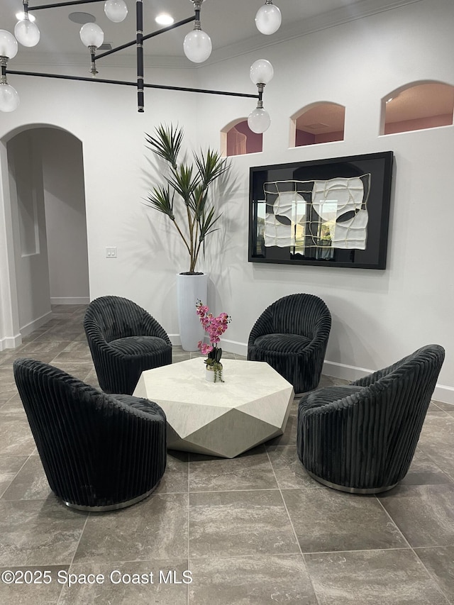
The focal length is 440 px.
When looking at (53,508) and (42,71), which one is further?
(42,71)

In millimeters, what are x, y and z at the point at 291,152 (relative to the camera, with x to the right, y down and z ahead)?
(648, -1502, 4430)

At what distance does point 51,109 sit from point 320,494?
480 centimetres

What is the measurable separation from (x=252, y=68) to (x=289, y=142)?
195 centimetres

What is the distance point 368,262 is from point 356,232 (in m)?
0.30

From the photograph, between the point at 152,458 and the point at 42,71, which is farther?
the point at 42,71

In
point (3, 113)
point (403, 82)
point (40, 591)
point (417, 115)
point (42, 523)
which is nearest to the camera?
point (40, 591)

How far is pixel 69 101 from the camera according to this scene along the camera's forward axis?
498 cm

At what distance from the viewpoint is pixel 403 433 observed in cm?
227

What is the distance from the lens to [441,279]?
363cm

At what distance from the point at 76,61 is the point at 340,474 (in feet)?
16.3

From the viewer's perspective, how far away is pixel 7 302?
17.2 ft

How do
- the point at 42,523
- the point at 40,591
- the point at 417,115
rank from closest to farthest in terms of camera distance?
the point at 40,591, the point at 42,523, the point at 417,115

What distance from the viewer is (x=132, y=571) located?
73.4 inches

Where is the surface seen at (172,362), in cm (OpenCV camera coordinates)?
(-55, 60, 445)

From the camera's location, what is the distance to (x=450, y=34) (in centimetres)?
339

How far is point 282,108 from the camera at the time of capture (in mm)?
4430

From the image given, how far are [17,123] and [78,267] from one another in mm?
3398

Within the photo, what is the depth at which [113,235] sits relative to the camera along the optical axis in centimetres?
521

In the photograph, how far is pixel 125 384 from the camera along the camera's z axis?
3705 mm

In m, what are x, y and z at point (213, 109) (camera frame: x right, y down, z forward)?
(-0.16, -2.16, 4.98)

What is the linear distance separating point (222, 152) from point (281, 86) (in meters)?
0.95

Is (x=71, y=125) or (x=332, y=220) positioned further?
(x=71, y=125)
